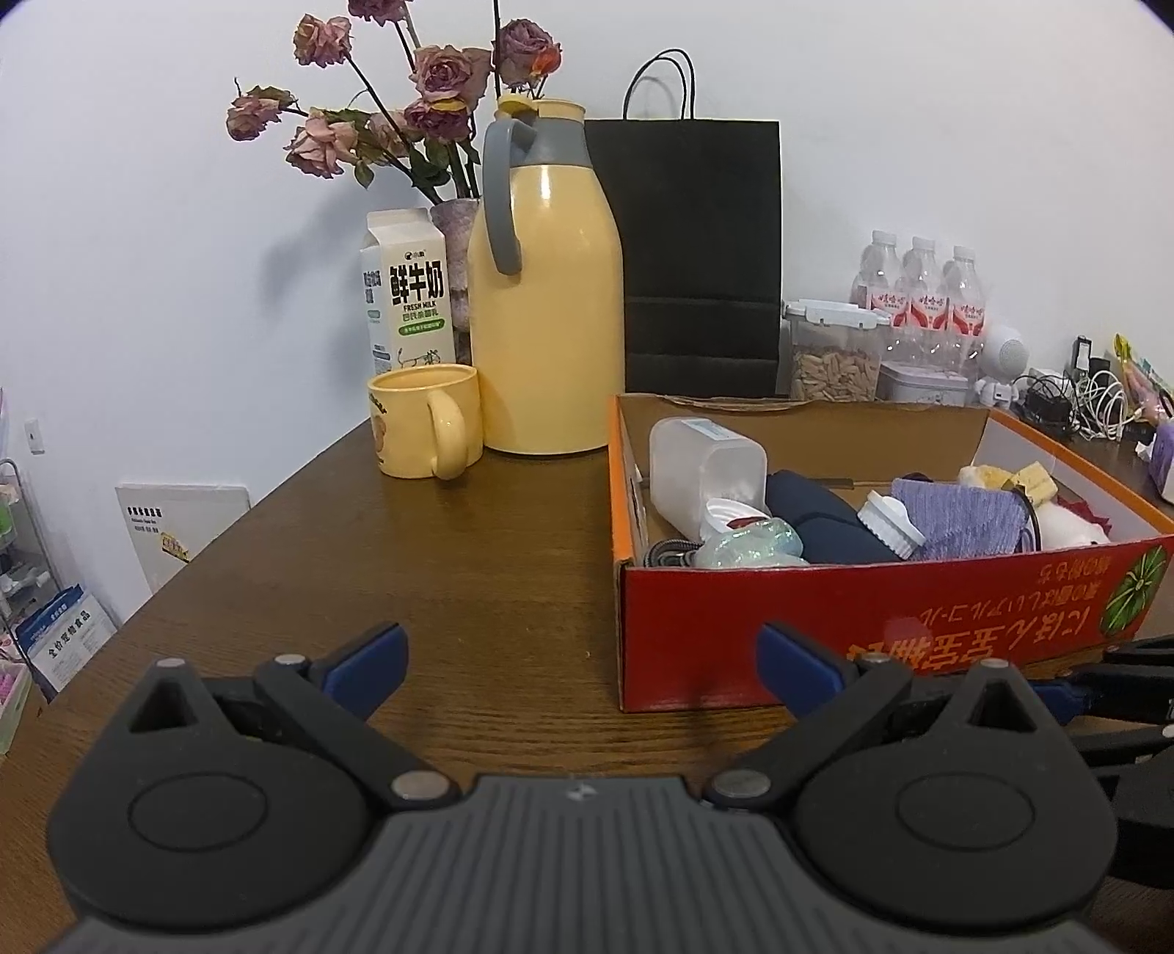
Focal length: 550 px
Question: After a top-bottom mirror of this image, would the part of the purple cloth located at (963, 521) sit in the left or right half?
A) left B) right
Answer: B

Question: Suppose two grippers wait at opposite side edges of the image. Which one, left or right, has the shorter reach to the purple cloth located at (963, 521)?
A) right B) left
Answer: A

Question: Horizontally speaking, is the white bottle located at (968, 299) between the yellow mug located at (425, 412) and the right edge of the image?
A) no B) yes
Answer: B

